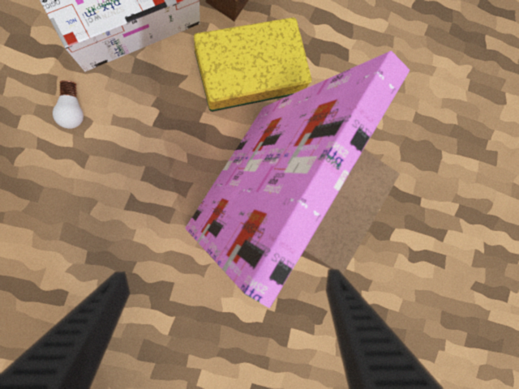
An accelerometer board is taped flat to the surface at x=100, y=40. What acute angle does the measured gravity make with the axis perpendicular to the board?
Around 90°
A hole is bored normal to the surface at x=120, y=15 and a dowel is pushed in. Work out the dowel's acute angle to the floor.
Around 90°
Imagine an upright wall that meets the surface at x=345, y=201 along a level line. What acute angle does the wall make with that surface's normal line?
Around 0°
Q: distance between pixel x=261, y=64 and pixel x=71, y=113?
Around 0.174 meters
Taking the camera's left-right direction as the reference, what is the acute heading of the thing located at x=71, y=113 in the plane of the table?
Around 88°
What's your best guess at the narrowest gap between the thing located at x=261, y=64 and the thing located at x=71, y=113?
Around 0.112 meters
